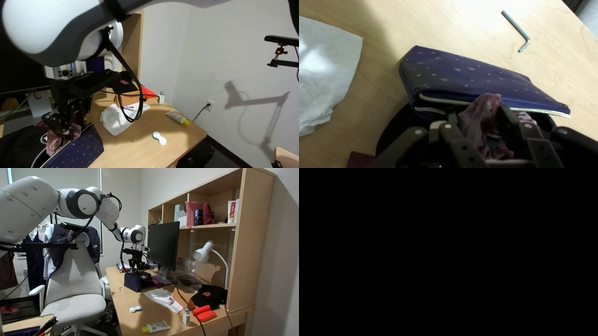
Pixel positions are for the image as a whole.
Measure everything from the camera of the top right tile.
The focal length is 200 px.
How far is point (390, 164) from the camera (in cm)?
9.2
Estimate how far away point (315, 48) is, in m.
0.250
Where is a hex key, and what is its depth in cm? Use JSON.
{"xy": [516, 25], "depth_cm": 26.9}
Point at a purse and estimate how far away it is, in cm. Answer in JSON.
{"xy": [454, 70], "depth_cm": 20.6}
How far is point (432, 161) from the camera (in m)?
0.121
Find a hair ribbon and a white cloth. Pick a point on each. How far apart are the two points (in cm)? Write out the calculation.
Hair ribbon: pixel (478, 119), depth ≈ 15.5 cm
White cloth: pixel (313, 73), depth ≈ 25.8 cm
Gap across the image ≈ 20.0 cm
Depth gap = 25.8 − 15.5 = 10.3 cm
Distance = √(gap across the image² + depth gap²) = √(20.0² + 10.3²) = 22.5 cm
